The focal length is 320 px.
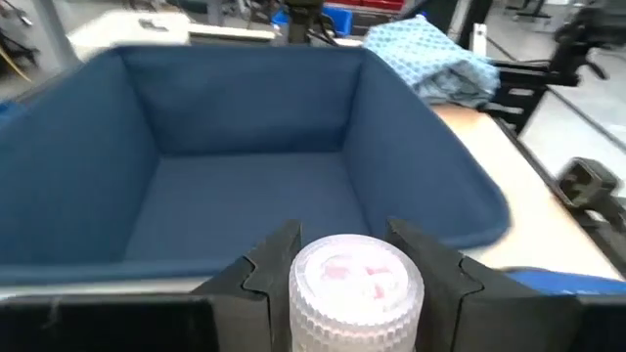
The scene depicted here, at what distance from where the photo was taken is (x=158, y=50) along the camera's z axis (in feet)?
1.092

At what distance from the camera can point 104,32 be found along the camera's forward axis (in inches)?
21.71

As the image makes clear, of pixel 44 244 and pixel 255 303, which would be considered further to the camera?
pixel 44 244

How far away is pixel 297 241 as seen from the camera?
90 millimetres

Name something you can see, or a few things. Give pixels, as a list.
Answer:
- small clear vial [357, 287]

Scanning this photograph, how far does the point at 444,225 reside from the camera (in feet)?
0.671

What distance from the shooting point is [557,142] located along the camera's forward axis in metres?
2.334

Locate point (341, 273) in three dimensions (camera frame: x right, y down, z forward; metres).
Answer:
(0.006, 0.022, 0.075)

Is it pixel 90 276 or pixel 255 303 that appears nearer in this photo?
pixel 255 303

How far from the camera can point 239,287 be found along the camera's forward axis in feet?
0.199

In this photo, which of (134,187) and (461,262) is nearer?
(461,262)

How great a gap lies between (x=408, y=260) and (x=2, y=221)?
0.219 m

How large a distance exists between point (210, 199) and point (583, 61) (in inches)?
33.46

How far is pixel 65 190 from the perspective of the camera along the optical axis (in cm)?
22.4

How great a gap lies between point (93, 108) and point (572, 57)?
2.964 feet

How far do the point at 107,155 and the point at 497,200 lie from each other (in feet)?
0.991

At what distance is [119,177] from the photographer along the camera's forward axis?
0.291 m

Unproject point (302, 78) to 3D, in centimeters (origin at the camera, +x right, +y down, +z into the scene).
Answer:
(-1.5, -11.7, 37.0)
